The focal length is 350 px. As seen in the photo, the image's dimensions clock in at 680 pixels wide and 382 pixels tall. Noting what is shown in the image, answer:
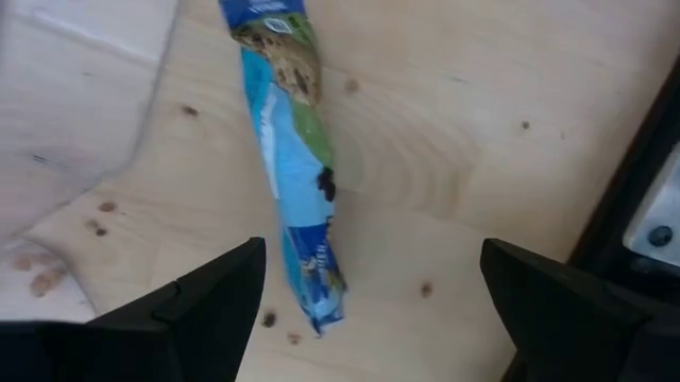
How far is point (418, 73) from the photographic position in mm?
140

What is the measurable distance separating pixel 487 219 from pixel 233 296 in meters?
0.124

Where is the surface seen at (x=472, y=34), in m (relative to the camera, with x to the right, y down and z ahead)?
(0.052, -0.064, 0.137)

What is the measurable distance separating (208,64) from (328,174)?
0.066 metres

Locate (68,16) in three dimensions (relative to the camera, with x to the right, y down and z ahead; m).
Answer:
(-0.101, -0.066, 0.126)

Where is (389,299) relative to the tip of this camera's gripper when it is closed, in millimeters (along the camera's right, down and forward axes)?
(13, 34, 60)

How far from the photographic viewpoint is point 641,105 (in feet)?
0.490

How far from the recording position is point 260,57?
117 millimetres

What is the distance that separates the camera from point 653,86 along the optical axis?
5.80 inches

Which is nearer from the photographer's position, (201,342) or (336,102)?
(201,342)

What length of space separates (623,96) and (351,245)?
0.446ft

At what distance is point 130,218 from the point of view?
0.490 feet

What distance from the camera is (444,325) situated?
17.6 centimetres

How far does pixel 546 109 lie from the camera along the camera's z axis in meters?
0.148

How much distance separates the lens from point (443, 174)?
0.153m

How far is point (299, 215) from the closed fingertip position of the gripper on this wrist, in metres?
0.032

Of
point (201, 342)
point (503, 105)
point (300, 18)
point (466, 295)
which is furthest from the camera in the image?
point (466, 295)

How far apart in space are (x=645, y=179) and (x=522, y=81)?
0.066 metres

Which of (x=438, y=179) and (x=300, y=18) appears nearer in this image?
(x=300, y=18)

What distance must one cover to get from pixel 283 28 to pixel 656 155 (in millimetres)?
158

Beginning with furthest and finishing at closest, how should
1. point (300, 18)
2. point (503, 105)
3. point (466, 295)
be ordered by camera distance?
point (466, 295) → point (503, 105) → point (300, 18)

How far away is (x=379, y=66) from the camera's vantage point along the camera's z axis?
138 mm

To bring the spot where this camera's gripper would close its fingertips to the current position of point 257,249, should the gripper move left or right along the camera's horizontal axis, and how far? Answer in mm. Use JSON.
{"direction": "left", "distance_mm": 34}

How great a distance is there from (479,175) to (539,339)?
86mm

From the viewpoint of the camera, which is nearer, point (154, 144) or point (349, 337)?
point (154, 144)

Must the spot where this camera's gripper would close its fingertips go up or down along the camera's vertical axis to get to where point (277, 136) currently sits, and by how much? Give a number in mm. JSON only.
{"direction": "up", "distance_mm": 38}

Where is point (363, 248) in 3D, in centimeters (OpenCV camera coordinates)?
(1.0, 2.6, 16.1)
